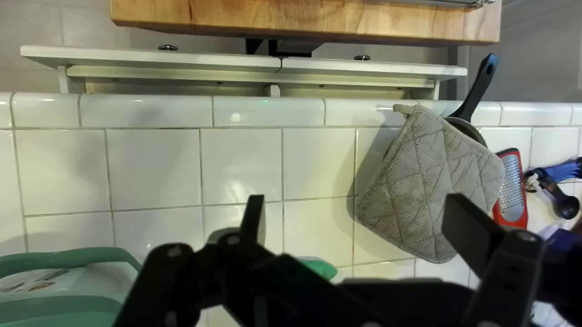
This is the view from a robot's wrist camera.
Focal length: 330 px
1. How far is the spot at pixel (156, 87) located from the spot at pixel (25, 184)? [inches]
About 8.8 inches, straight-line.
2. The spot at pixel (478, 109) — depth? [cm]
54.4 centimetres.
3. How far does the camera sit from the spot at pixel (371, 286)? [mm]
Looks like 96 millimetres.
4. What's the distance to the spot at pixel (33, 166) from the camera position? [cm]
The spot at pixel (33, 166) sits about 40.6 centimetres away.
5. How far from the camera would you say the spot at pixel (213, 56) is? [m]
About 0.497 metres from the camera.
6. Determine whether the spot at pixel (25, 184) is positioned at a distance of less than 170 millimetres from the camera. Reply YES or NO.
NO
